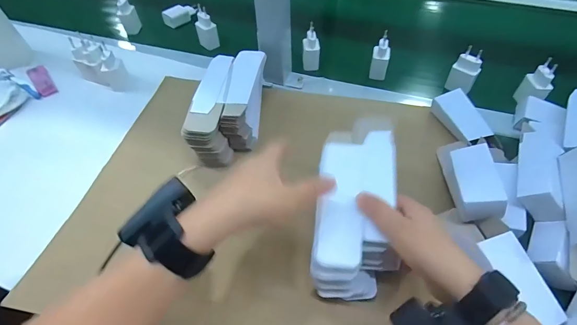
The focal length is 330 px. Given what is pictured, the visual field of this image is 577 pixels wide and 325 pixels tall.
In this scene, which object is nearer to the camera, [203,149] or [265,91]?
[203,149]

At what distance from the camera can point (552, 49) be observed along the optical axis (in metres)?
0.955

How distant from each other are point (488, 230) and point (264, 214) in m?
0.254

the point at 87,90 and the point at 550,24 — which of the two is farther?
the point at 550,24

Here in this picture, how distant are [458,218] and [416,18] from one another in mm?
955

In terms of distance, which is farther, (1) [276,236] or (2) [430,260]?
(1) [276,236]

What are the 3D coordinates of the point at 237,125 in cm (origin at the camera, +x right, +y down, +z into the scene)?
(-6.5, -4.9, 42.3)

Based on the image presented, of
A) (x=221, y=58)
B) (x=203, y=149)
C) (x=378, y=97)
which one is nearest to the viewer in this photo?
(x=203, y=149)

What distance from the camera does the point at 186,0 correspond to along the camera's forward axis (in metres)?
1.698

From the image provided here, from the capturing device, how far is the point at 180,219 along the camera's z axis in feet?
0.868

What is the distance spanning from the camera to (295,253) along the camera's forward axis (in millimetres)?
376

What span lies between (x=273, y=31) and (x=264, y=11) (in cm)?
3.3

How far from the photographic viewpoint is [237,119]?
42.0 cm

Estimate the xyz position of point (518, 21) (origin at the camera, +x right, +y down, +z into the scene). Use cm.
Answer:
(71.1, -43.7, 99.1)

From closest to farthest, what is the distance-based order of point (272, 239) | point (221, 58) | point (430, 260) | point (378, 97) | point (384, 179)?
point (430, 260)
point (384, 179)
point (272, 239)
point (221, 58)
point (378, 97)

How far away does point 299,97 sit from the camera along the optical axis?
23.87 inches

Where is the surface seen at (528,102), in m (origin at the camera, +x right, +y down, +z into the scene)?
(0.357, -0.089, 0.478)

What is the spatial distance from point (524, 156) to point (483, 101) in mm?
889

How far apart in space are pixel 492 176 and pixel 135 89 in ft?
1.865

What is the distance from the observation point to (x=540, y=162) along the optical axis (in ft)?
1.210

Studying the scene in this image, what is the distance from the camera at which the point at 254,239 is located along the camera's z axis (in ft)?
1.258

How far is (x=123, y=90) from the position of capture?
572 millimetres

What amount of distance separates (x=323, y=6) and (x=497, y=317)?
0.878 metres
